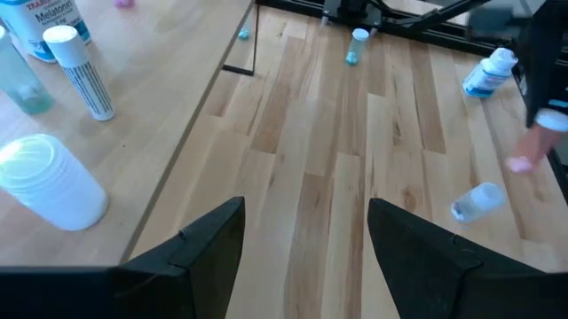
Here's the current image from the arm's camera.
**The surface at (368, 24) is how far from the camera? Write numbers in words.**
Five hundred ninety-six millimetres.

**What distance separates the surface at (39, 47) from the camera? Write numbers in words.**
Two hundred forty-two millimetres.

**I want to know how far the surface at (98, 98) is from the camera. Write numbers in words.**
Two hundred twelve millimetres.

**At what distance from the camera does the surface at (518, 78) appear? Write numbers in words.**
Five hundred ninety-five millimetres.

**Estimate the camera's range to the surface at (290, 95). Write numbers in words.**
Four hundred eighty-two millimetres.

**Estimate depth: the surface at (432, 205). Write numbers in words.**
Four hundred one millimetres.

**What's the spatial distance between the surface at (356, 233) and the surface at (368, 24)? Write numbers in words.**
Four hundred fifty-two millimetres.

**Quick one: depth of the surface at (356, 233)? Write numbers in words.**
Three hundred sixty-four millimetres.

